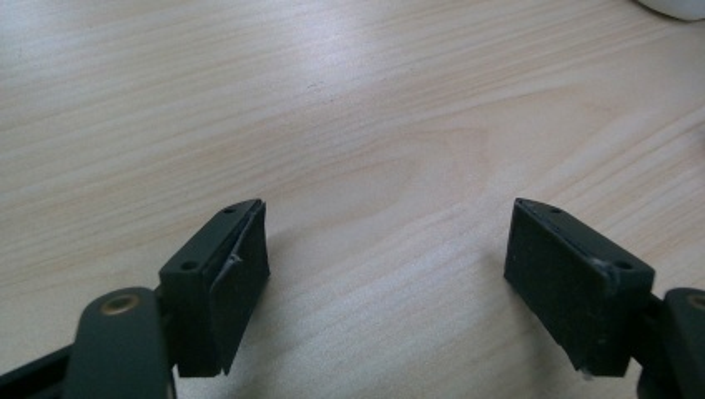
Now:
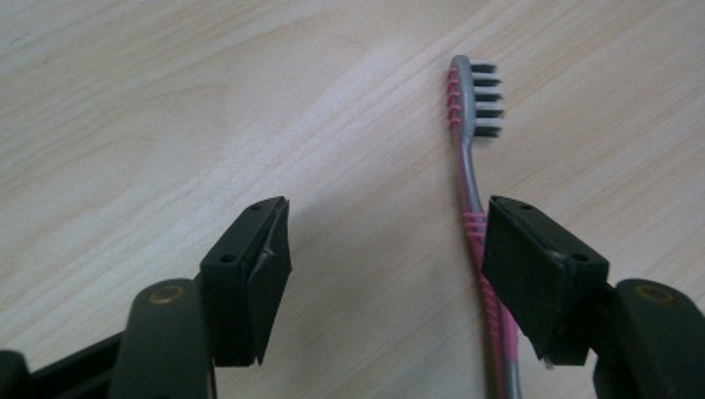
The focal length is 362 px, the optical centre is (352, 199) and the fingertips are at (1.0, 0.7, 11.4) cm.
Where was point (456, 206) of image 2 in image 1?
out of view
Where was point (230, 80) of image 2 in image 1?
[489, 127]
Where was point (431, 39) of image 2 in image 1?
[683, 112]
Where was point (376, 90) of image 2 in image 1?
[636, 148]
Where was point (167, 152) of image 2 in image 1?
[431, 177]
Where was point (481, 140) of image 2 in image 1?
out of view
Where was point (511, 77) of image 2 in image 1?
out of view
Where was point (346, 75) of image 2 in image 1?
[602, 133]
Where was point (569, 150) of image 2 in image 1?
out of view
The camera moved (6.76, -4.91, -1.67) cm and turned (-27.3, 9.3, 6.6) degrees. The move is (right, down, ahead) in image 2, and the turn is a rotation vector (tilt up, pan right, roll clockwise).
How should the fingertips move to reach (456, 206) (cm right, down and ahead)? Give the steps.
Same point in image 1: out of view, so can't triangulate
Depth by eye ≈ 13.7 cm
Right of the camera = (x − centre x) × depth ÷ focal length = (456 − 352) × 13.7 ÷ 362 = 3.9 cm
Down from the camera = (y − centre y) × depth ÷ focal length = (206 − 199) × 13.7 ÷ 362 = 0.3 cm
From the fingertips = (right, down, depth) − fingertips = (3.9, 0.3, 13.7) − (1.0, 0.7, 11.4) = (2.9, -0.4, 2.3) cm
Between the fingers? no
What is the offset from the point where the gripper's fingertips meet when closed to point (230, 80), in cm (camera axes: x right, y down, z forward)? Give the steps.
Same point in image 1: (489, 127)
Lens distortion: small
With the camera's turn undone = (489, 127) rotated by (27.3, -9.3, -6.6) degrees = (428, -96)
Parallax in x = 428 − 230 = 198 px
Pixels from centre = 428 − 352 = 76 px
Depth = (focal length × move right − pixels from centre × move ahead) ÷ parallax = (362 × 6.76 − 76 × (-1.67)) ÷ 198 = (2447.12 − (-126.92)) ÷ 198 = 2574.04 ÷ 198 = 13.0 cm
Right of the camera = (x − centre x) × depth ÷ focal length = (230 − 352) × 13.0 ÷ 362 = -4.4 cm
Down from the camera = (y − centre y) × depth ÷ focal length = (80 − 199) × 13.0 ÷ 362 = -4.3 cm
From the fingertips = (right, down, depth) − fingertips = (-4.4, -4.3, 13.0) − (1.0, 0.7, 11.4) = (-5.4, -5.0, 1.6) cm
Between the fingers? no
